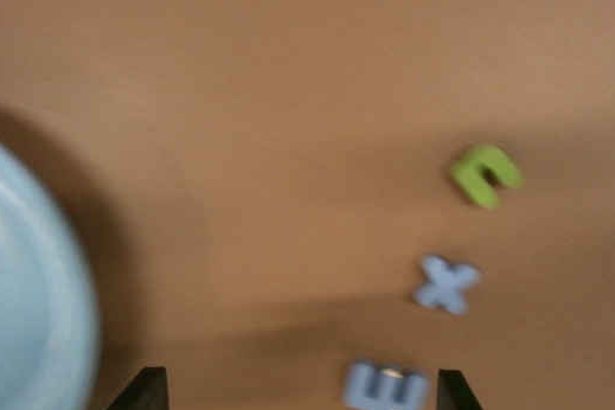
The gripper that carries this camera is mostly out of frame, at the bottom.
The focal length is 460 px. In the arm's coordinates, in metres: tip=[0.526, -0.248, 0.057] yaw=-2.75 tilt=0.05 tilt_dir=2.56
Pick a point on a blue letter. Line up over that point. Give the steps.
Blue letter: at (384, 389)
Going straight down, the gripper lands at: (306, 332)
Error right in the picture ≈ 0.038 m
Error up in the picture ≈ -0.029 m
Picture right, in the arm's axes = (cos(yaw), sin(yaw)) = (cos(-2.75), sin(-2.75)) = (-0.924, -0.382)
Picture up, in the arm's axes = (-sin(yaw), cos(yaw)) = (0.382, -0.924)
Move = error right · picture right + error up · picture up = 0.038 · (-0.924, -0.382) + (-0.029) · (0.382, -0.924) = (-0.046, 0.012) m
Goal = tip + move = (0.526, -0.248) + (-0.046, 0.012) = (0.480, -0.236) m
Distance to move = √((-0.046)² + 0.012²) = 0.048 m
Lined up before moving (within 0.02 m)? 0.048 ≥ 0.02, so no
